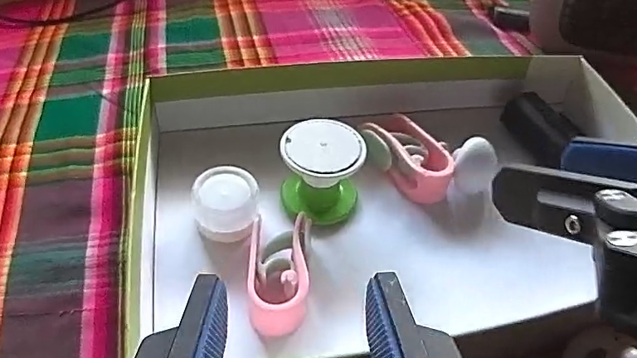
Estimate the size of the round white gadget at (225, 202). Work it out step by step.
Actual span ≈ 3.1 cm
Edges: (225, 165), (225, 241)
Apparent span = 241 − 165 = 76 px
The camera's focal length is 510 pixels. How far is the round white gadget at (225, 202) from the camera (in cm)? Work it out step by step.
Depth = focal length × actual span / apparent span = 510 × 3.1 / 76 = 20.8 cm
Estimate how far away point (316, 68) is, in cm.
24.0
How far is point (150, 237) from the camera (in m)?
0.196
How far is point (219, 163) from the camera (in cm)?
23.6
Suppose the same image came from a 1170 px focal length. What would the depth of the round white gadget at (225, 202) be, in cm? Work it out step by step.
Depth = focal length × actual span / apparent span = 1170 × 3.1 / 76 = 47.7 cm
